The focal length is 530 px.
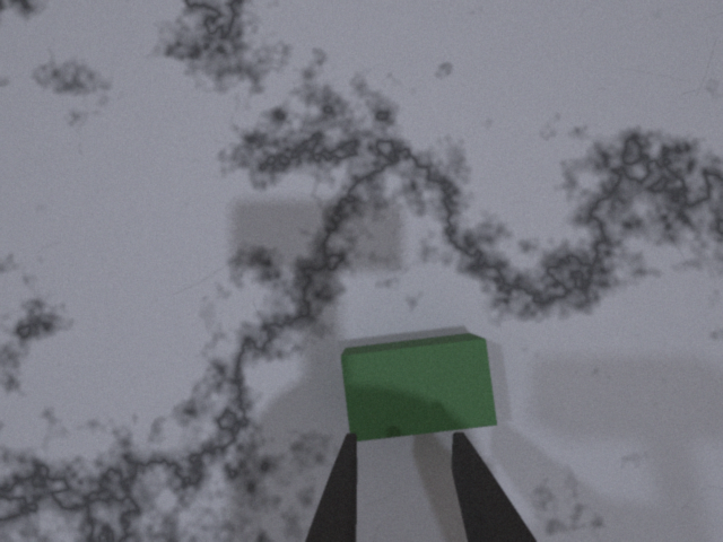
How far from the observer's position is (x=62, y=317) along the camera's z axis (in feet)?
0.651

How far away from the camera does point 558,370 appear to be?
19.3 cm

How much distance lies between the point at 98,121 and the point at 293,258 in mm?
91

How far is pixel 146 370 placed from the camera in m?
0.197

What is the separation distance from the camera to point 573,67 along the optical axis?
198 millimetres

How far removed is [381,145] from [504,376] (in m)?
0.097

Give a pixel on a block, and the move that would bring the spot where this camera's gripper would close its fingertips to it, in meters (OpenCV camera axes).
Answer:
[418, 386], offset (0.007, -0.011, 0.026)

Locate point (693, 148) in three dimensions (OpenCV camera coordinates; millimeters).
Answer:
(123, -45, 196)

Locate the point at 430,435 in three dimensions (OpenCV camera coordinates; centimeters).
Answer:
(2.5, 6.0, 19.3)

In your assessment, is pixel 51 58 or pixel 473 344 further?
pixel 51 58

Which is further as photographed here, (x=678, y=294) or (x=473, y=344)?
(x=678, y=294)

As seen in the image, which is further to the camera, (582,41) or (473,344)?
(582,41)

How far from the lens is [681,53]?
7.77 inches

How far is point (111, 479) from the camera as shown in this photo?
195 mm

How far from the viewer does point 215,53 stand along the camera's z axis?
20.2cm

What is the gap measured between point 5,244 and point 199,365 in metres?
0.088

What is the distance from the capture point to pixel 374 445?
0.633 ft

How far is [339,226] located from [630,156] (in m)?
0.111
